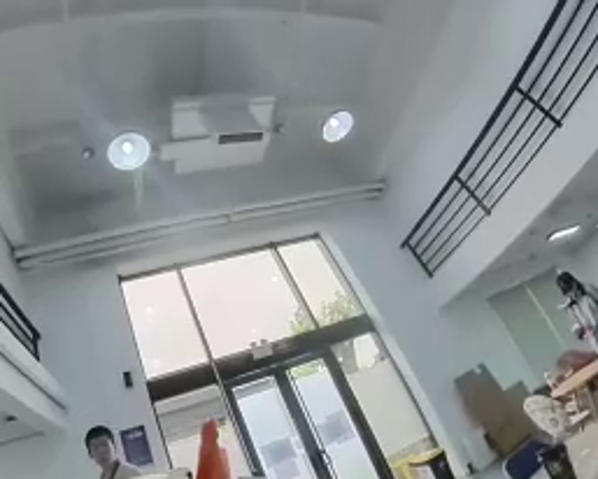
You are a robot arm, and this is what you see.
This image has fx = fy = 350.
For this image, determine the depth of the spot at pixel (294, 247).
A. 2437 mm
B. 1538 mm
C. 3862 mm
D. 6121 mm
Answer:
D
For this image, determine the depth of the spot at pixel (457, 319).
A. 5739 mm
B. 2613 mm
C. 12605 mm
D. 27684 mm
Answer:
A
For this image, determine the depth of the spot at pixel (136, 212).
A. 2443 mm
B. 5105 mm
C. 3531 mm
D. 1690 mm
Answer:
B
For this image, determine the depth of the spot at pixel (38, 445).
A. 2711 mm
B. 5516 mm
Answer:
A
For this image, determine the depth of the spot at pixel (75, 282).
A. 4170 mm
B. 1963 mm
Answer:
A
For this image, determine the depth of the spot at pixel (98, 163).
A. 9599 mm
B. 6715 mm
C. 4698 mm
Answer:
C
